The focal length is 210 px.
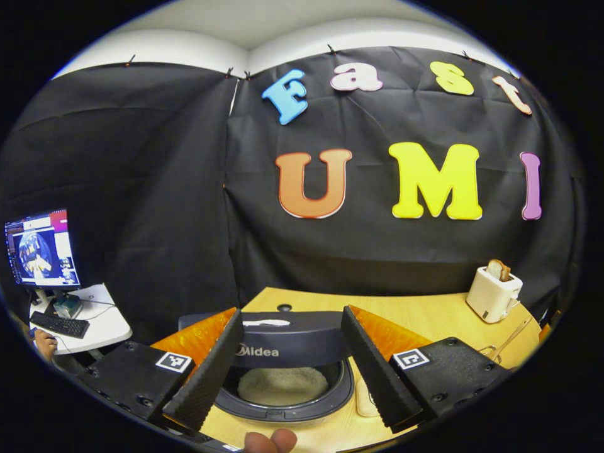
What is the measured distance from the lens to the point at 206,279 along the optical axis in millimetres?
852

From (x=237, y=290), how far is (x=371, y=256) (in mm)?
717

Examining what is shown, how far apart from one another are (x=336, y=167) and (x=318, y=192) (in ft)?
0.419

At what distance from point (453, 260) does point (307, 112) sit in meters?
0.858

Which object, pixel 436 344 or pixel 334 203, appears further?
pixel 334 203

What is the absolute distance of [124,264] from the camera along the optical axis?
0.561m

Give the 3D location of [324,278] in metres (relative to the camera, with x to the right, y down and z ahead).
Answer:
(0.092, 0.232, 0.762)

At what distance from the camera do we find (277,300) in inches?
28.22

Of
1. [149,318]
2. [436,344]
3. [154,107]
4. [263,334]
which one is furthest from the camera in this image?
[149,318]

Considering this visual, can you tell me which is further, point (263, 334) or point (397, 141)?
point (397, 141)

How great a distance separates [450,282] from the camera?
0.583m

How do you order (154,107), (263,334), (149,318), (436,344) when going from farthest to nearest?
1. (149,318)
2. (154,107)
3. (263,334)
4. (436,344)

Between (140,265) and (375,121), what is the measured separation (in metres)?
1.115

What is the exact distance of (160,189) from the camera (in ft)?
2.139

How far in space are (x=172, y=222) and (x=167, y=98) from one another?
648 millimetres

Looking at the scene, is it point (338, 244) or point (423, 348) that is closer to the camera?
point (423, 348)

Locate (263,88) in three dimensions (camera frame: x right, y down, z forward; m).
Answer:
(-0.186, -0.793, 0.769)

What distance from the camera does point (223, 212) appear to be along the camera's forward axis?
893 millimetres

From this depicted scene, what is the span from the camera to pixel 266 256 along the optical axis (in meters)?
0.865

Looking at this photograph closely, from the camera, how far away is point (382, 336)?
0.093m

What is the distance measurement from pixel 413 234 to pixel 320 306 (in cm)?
43.2

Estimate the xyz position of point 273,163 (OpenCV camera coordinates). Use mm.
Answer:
(-121, -307, 811)

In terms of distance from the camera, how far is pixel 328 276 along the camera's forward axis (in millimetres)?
755
